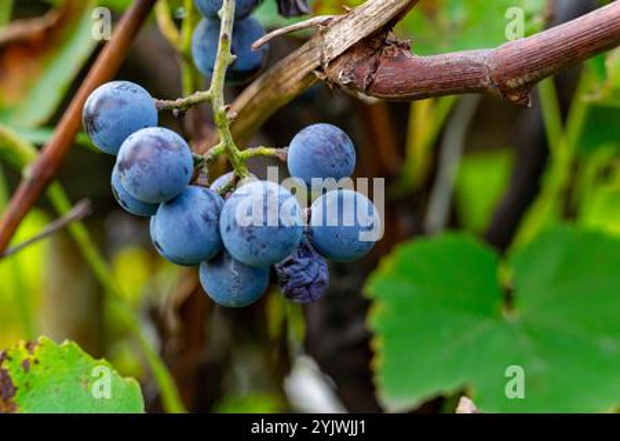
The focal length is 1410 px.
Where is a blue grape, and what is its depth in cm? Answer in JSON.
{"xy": [261, 223], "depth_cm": 25.3}
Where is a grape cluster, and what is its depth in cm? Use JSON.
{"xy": [237, 214], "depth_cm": 25.5}
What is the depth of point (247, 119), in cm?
32.6
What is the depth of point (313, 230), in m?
0.273
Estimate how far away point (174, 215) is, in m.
0.262
